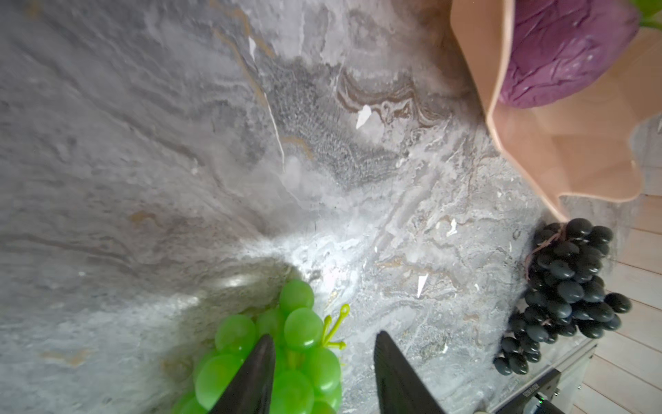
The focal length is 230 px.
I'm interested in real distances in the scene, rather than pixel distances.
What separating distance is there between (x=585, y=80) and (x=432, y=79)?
0.07 m

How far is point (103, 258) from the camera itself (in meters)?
0.09

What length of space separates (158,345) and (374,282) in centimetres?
12.7

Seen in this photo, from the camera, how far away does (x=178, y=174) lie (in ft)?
0.32

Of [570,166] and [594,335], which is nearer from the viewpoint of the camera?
[570,166]

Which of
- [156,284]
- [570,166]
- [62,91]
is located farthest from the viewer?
[570,166]

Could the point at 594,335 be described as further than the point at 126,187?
Yes

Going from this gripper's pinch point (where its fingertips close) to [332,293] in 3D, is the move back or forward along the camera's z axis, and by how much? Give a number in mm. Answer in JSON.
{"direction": "forward", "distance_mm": 56}

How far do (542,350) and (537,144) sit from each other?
0.39 meters

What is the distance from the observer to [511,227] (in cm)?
23.0

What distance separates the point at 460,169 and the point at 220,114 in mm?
165

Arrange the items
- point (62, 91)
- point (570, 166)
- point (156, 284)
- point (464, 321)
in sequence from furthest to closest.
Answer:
point (464, 321) → point (570, 166) → point (156, 284) → point (62, 91)

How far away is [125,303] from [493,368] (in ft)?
1.29

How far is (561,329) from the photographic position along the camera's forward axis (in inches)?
10.07

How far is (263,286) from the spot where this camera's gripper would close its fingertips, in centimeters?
4.8

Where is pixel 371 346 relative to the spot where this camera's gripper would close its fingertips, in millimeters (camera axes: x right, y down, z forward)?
(37, 45, 85)

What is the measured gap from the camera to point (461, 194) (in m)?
0.18

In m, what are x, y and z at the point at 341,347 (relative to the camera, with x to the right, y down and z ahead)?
(0.011, 0.086, 0.160)

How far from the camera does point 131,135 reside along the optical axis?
8.8 centimetres

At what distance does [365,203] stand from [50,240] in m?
0.14

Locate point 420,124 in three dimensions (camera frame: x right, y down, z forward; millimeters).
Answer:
(61, -53, 147)

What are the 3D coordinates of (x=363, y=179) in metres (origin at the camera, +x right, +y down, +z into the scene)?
(0.023, -0.018, 0.139)

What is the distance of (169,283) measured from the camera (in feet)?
0.35

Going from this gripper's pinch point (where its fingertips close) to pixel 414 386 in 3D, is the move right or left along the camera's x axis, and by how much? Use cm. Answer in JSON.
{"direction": "right", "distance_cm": 2.6}

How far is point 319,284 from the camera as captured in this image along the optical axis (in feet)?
0.47

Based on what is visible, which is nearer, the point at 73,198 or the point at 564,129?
the point at 73,198

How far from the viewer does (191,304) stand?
0.11 m
